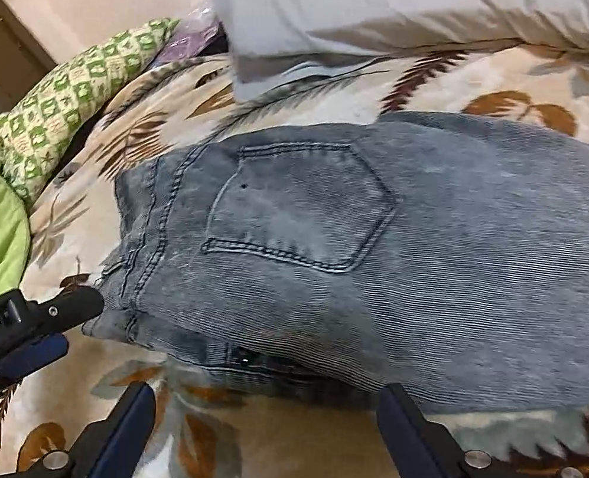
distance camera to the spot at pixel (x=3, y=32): 0.79 m
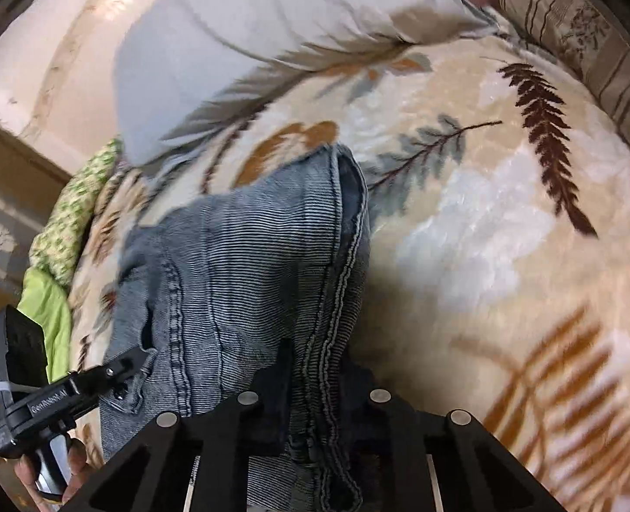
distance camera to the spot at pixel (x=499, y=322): 0.12 m
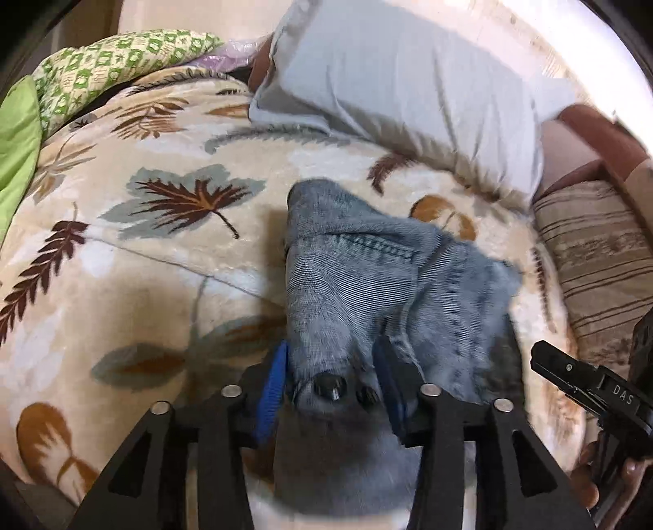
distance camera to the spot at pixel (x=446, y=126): 0.37 m
